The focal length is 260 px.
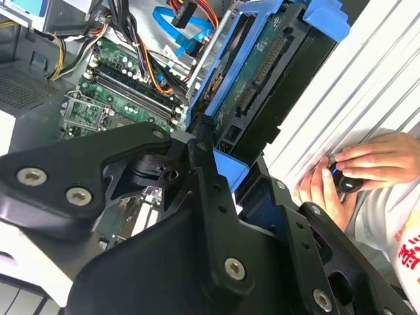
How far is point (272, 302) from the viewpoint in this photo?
6.6 centimetres

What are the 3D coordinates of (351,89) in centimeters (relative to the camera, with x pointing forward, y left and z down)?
(43.3, -23.9, -11.3)

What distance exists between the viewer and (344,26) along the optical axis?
99 mm

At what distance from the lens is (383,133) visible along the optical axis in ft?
1.54

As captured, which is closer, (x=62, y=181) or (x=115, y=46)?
(x=62, y=181)

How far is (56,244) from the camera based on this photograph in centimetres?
6.2

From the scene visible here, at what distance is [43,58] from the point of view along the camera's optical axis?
1.331 feet

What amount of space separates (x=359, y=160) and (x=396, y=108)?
0.377 feet

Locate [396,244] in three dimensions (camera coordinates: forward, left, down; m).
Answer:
(0.652, -0.475, 0.225)

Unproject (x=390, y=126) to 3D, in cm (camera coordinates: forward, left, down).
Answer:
(46.5, -32.9, -5.3)

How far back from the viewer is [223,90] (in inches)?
5.73

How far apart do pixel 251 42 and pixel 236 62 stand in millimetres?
14

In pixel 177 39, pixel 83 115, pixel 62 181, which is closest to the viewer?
pixel 62 181

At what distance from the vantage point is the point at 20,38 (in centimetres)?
39.3

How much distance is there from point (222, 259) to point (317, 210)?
0.235 feet

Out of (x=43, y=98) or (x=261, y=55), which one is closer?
(x=261, y=55)

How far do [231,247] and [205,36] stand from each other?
12.39 inches

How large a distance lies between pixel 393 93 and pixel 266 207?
450 millimetres

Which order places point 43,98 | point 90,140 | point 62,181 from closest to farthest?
point 62,181 < point 90,140 < point 43,98

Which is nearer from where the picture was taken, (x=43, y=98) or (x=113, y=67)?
(x=43, y=98)

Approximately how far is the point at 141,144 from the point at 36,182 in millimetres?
41

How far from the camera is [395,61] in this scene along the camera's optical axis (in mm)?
412

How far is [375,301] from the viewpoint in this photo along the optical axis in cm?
7.8
